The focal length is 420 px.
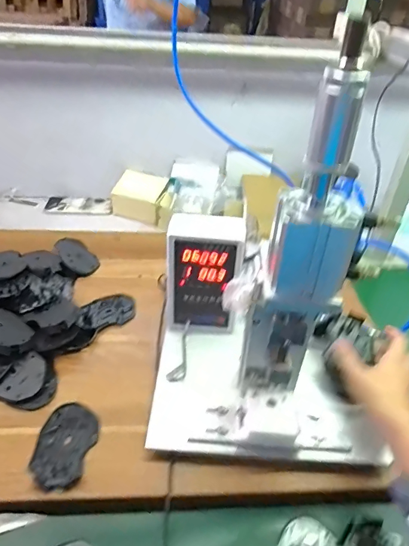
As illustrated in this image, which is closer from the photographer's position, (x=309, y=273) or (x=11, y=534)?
(x=309, y=273)

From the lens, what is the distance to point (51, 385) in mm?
599

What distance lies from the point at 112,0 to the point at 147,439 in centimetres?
221.6

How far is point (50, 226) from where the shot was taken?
1.03 m

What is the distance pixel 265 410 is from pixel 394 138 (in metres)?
0.64

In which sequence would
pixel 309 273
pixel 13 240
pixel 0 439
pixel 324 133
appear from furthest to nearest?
pixel 13 240 > pixel 0 439 > pixel 309 273 > pixel 324 133

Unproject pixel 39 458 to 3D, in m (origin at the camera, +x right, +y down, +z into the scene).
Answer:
(-0.201, 0.226, 0.507)

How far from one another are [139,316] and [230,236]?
24.7cm

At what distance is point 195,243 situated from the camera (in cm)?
58.7

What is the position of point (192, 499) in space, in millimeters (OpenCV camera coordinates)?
(-14, 267, 491)

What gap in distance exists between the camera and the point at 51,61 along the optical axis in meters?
1.18

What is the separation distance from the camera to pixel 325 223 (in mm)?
338

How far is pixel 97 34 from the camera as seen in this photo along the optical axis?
37.15 inches

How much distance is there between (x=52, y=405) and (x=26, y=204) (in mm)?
669

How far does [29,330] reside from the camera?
645mm

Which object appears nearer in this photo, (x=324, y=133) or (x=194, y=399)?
(x=324, y=133)

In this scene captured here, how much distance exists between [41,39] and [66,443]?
85.5cm

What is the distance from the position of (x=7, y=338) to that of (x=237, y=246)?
1.171ft

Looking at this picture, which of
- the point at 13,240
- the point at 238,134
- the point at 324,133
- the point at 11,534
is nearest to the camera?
the point at 324,133

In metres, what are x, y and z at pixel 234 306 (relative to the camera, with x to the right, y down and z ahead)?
(0.034, 0.037, 0.468)

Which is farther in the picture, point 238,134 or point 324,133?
point 238,134

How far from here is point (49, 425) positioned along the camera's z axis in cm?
54.4

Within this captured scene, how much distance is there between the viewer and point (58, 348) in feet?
2.09
